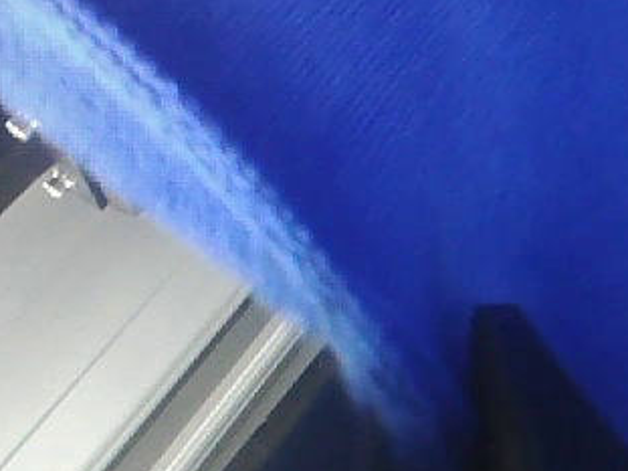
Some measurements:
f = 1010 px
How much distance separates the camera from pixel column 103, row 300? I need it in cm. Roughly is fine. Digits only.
33
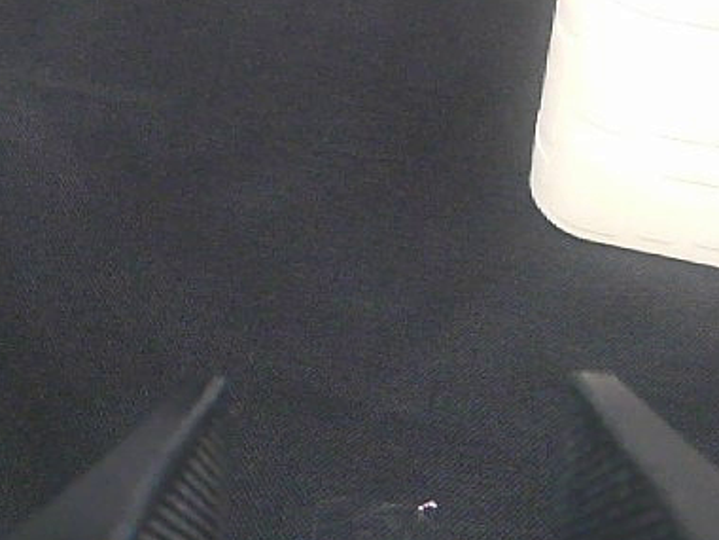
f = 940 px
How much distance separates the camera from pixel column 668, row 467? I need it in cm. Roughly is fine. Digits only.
9
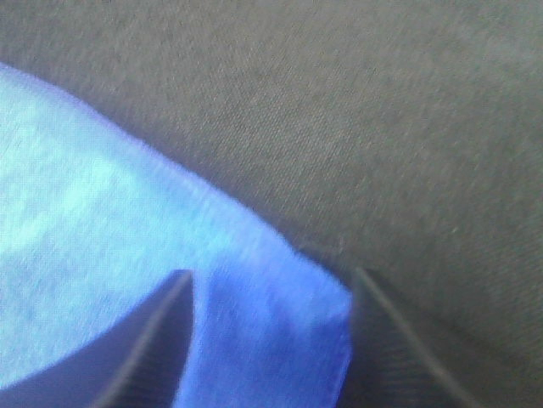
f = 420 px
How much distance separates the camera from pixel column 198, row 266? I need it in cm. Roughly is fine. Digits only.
13
